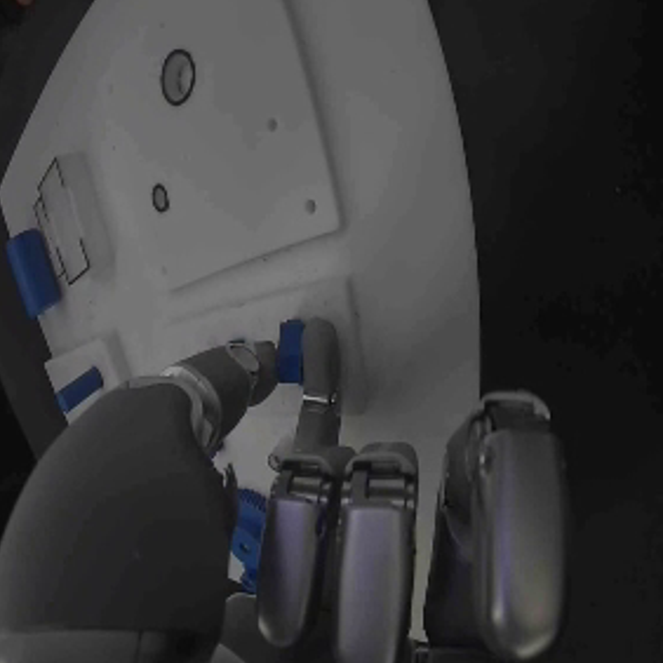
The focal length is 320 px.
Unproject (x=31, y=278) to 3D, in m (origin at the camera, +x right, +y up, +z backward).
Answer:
(-0.243, 0.051, -0.191)

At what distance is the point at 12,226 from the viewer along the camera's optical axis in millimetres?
222

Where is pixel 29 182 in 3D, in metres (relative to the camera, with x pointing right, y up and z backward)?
(-0.253, 0.127, -0.194)

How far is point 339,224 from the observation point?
0.13m

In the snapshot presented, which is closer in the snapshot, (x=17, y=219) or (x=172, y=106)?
(x=172, y=106)

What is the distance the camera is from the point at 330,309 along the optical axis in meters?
0.14

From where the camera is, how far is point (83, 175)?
0.17m

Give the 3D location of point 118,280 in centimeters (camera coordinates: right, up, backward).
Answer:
(-14.2, 3.4, -18.8)

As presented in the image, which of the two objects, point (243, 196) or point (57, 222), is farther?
point (57, 222)

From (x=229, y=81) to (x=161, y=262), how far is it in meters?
0.09

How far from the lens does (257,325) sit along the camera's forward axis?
150mm

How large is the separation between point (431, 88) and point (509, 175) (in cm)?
3.7

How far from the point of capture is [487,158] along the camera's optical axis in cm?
11.2

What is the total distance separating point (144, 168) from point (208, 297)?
6.7 centimetres

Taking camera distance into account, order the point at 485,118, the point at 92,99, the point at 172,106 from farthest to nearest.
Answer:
the point at 92,99, the point at 172,106, the point at 485,118

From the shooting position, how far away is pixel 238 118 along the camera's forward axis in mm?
124

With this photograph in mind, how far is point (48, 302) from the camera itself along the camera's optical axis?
206mm

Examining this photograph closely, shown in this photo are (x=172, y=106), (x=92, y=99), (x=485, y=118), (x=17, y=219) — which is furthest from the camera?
(x=17, y=219)

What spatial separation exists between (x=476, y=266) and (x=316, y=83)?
0.272 ft

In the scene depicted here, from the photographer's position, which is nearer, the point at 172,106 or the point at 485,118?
the point at 485,118

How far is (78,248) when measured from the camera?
16.5cm

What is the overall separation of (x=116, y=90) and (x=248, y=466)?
200mm

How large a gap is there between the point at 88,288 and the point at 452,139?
249 mm
